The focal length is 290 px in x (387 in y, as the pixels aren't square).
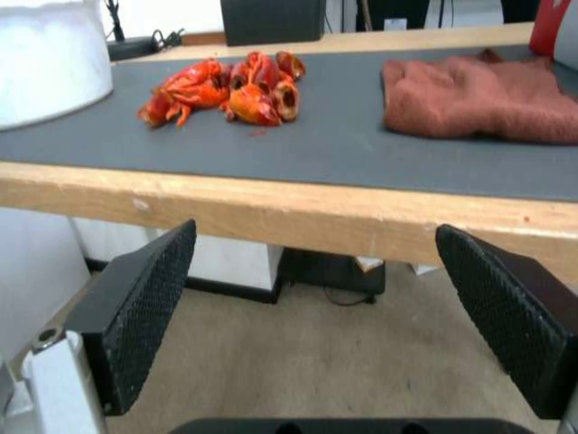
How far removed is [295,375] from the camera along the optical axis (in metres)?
0.98

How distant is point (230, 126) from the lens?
11.19 inches

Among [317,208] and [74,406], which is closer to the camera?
[74,406]

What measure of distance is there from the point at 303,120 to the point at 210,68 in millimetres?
124

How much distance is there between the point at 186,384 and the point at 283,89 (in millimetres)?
939

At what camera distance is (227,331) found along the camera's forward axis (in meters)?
1.12

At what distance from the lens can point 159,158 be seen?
0.24m

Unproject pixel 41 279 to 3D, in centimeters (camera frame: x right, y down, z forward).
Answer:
(-106.8, 18.2, 125.6)

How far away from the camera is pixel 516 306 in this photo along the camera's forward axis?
0.08 meters

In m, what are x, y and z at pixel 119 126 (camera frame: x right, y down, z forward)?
(-0.183, -0.077, 0.313)

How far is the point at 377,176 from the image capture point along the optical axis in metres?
0.19

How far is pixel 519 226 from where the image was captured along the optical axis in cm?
14.8

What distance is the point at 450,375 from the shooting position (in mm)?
953

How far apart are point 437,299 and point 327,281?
1.449 ft

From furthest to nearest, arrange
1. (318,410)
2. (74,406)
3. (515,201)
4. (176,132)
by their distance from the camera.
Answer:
(318,410) > (176,132) > (515,201) > (74,406)

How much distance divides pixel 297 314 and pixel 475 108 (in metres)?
1.01

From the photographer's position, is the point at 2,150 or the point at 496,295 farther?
the point at 2,150

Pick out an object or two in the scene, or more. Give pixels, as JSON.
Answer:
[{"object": "shrimp", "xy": [229, 90]}]
